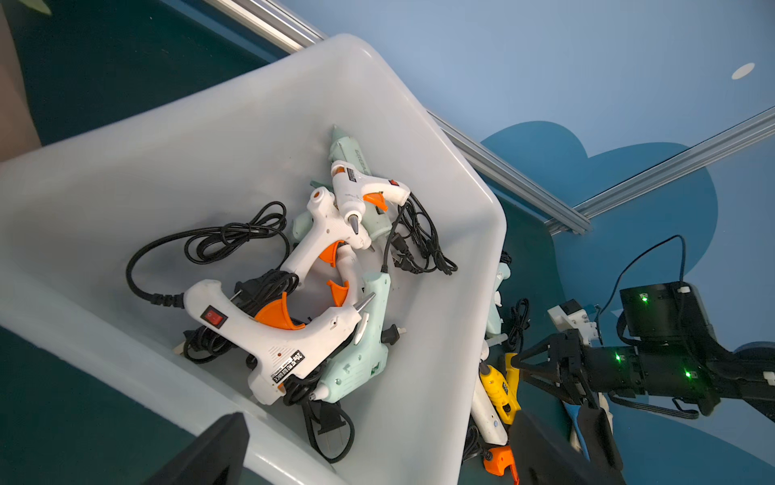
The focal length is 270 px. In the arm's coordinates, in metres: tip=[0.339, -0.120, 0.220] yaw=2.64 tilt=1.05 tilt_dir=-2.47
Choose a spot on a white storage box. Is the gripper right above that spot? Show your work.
White storage box: pixel (209, 125)
Where the gripper would land: (257, 410)
Error right in the picture ≈ -0.088 m
Error up in the picture ≈ 0.167 m
Picture right, in the arm's axes = (cos(yaw), sin(yaw)) = (cos(2.64), sin(2.64)) = (-0.877, 0.481)
Picture up, in the arm's axes = (-sin(yaw), cos(yaw)) = (-0.481, -0.877)
Move = error right · picture right + error up · picture up = -0.088 · (-0.877, 0.481) + 0.167 · (-0.481, -0.877) = (-0.003, -0.189) m
New position = tip + move = (0.339, -0.120) + (-0.003, -0.189) = (0.336, -0.309) m
Length of the move = √((-0.003)² + (-0.189)²) = 0.189 m
Lined up (within 0.02 m)? 0.189 ≥ 0.02, so no
